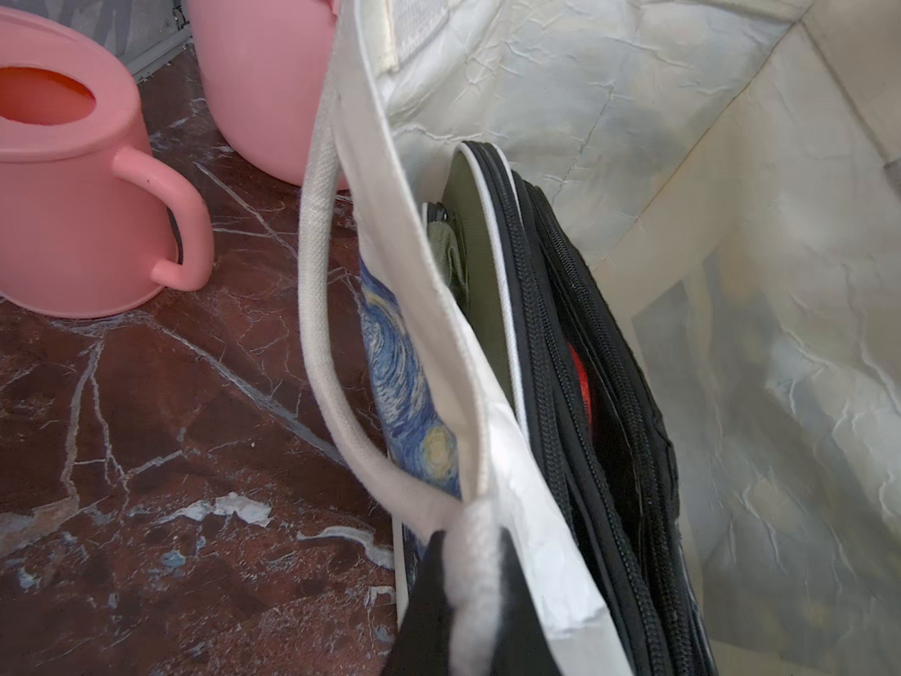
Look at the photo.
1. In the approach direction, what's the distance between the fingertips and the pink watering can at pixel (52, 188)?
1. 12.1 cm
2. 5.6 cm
1.
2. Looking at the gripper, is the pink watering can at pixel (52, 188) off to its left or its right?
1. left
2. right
1.
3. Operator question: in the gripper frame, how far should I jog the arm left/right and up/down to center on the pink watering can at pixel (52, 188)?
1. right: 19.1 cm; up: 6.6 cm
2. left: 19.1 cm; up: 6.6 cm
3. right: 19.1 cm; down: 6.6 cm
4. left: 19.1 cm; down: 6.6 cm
2.
